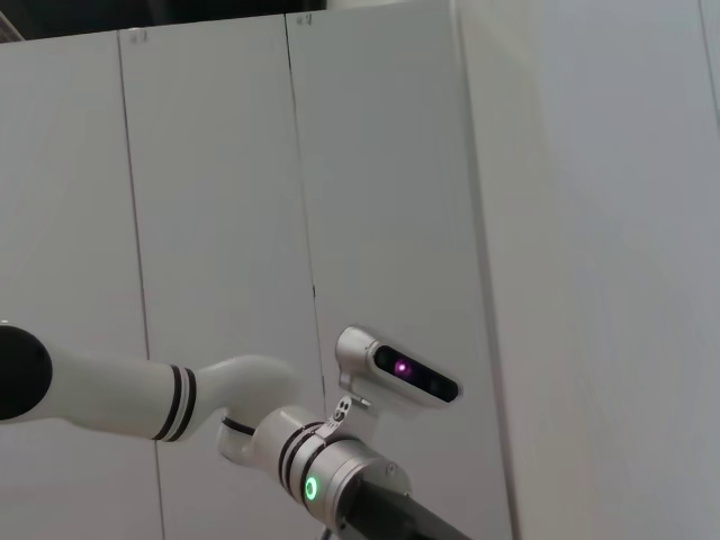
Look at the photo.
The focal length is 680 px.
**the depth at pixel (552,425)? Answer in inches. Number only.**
42.1

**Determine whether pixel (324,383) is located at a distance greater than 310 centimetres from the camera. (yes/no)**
No.

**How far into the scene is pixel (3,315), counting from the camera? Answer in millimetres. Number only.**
1279

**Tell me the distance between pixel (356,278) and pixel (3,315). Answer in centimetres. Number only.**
65.8

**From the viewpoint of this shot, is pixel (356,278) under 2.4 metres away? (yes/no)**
Yes.

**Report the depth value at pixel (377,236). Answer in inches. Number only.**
51.2

